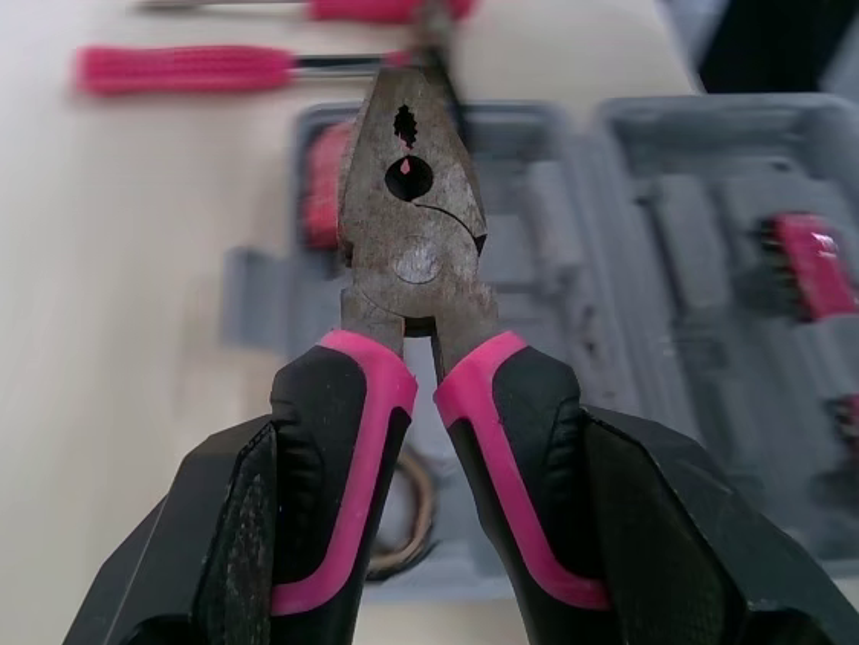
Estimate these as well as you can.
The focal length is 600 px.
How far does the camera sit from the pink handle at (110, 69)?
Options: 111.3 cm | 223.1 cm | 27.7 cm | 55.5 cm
27.7 cm
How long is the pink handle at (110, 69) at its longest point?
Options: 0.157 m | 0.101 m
0.101 m
